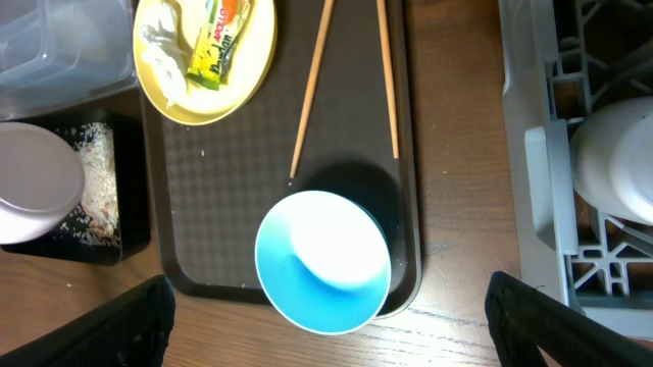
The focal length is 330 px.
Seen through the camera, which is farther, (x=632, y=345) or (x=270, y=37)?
(x=270, y=37)

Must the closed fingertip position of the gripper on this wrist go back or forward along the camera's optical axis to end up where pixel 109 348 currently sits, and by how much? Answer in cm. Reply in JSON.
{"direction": "back", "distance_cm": 2.5}

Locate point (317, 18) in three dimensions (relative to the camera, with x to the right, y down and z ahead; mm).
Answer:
(-5, -149, 301)

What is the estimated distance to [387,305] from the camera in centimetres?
29.2

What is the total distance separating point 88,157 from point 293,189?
0.31m

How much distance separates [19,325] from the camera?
55.1 cm

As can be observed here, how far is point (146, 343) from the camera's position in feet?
0.28

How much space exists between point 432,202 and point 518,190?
6.4 centimetres

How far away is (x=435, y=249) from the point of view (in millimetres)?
279

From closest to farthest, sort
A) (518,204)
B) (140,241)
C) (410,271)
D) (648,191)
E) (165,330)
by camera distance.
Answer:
(165,330) → (648,191) → (518,204) → (410,271) → (140,241)

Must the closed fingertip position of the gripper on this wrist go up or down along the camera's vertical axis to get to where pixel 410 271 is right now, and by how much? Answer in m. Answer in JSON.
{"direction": "down", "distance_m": 0.042}

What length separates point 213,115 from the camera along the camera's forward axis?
0.35 m

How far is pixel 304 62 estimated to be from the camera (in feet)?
1.02

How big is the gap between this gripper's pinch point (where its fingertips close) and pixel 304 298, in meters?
0.22

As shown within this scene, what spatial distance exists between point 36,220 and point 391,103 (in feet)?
1.13

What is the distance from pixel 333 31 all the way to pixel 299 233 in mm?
188

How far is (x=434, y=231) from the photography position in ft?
0.91

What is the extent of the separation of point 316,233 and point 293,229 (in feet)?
0.07

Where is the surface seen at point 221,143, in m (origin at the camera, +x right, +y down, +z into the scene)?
(-0.109, -0.042, 0.354)

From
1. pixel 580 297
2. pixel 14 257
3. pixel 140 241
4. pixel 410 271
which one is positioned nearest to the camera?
pixel 580 297

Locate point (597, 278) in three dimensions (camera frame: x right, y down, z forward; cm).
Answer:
(17.8, 6.3, 21.3)

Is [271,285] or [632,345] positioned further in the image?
[271,285]

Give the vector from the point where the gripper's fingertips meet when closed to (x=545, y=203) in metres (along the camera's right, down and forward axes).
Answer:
(0.113, -0.024, 0.072)

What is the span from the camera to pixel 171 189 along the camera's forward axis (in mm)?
388

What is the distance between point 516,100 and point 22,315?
2.479 feet

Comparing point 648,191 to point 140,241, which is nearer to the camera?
point 648,191

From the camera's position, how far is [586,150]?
0.18 m
